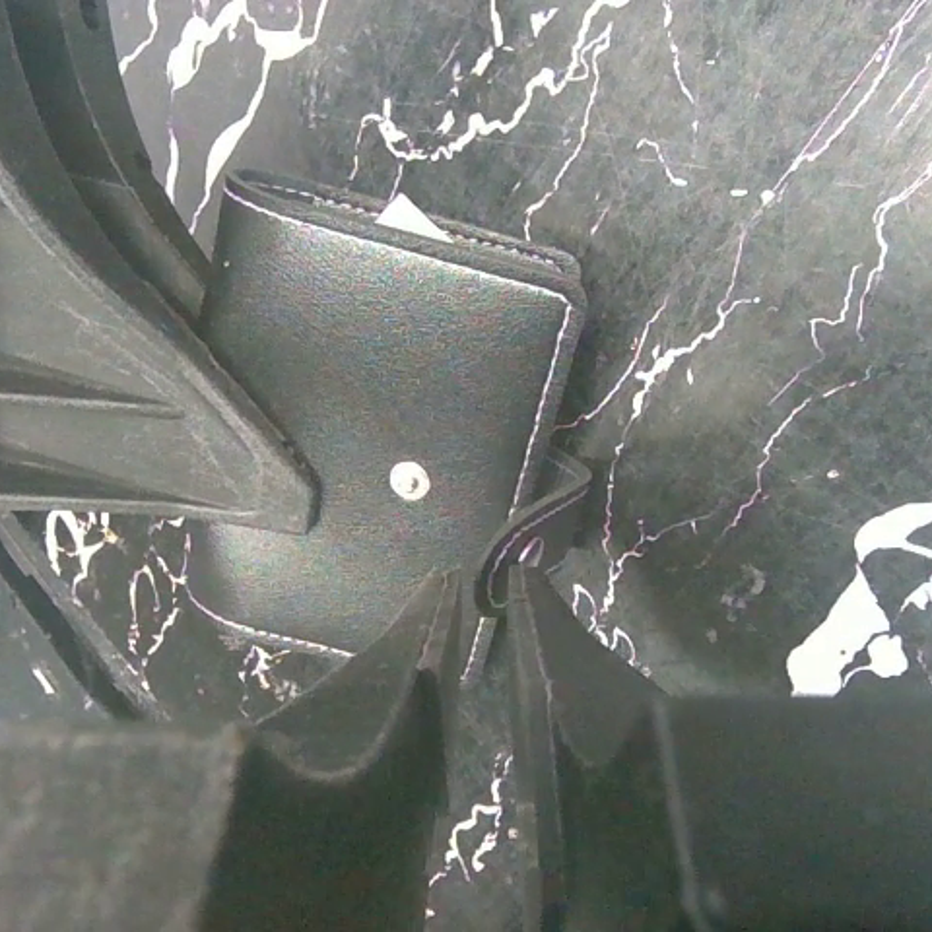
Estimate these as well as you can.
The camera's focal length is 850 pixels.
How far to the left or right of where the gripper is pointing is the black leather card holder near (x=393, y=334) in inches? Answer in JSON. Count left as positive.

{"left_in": 0.7}

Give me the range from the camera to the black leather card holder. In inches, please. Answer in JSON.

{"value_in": 6.2}

